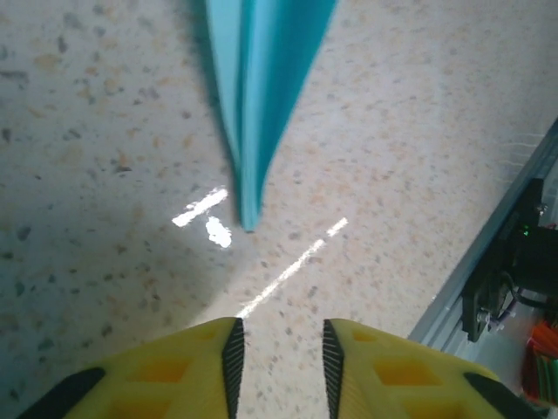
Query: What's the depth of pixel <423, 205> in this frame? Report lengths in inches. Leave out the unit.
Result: 7.6
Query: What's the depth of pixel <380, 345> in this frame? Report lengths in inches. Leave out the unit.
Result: 2.8
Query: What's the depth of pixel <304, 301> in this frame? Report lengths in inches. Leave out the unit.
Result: 5.3
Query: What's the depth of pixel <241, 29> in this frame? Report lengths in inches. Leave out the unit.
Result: 3.4
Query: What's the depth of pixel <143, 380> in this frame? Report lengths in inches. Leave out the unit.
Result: 2.4
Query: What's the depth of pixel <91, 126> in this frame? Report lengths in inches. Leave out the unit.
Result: 2.8
